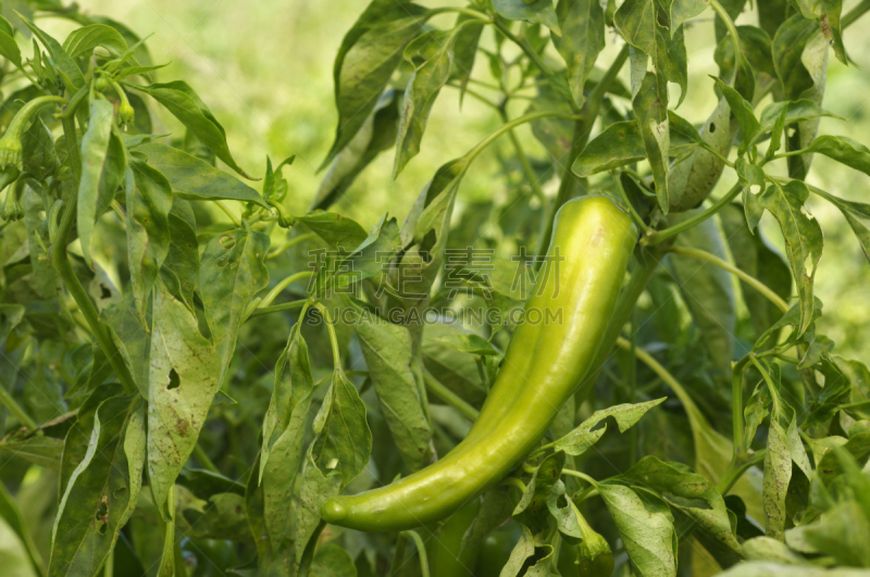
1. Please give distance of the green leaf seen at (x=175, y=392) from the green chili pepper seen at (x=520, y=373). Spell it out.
Five inches.
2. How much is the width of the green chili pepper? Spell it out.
One inch.
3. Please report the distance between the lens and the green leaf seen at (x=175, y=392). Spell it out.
Twelve inches.
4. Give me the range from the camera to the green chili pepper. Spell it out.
Fifteen inches.
